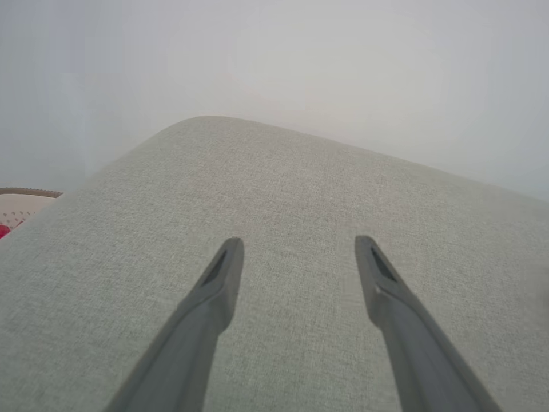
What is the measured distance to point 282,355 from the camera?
0.613ft

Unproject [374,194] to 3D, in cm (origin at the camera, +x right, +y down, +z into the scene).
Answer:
(11.8, -1.4, 32.3)

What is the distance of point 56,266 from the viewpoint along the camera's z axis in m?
0.220

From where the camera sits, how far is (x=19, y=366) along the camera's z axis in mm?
169

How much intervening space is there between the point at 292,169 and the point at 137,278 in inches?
8.13

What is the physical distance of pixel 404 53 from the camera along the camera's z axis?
48.8 centimetres

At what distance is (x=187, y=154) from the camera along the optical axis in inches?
14.25

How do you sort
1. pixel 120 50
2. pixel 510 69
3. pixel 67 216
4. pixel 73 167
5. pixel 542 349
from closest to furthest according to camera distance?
pixel 542 349, pixel 67 216, pixel 510 69, pixel 120 50, pixel 73 167

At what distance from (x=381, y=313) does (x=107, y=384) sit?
6.70 inches

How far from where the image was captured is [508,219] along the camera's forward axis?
0.306 m

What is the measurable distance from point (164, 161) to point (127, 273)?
16.3 centimetres

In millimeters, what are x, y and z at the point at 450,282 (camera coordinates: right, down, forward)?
(155, 68, 234)

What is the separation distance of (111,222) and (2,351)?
0.364ft

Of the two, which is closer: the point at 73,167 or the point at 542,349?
the point at 542,349

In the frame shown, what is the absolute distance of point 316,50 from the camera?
20.43 inches

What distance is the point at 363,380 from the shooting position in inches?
7.02

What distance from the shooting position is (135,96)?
66.2cm

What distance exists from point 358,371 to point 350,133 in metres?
0.507

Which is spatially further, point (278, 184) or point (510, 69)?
point (510, 69)

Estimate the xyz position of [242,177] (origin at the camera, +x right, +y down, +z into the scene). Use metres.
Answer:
(-0.036, -0.033, 0.327)

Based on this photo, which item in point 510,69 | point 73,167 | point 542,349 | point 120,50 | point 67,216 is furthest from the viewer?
point 73,167

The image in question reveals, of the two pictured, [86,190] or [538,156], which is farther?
[538,156]

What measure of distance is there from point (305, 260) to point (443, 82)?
488 mm
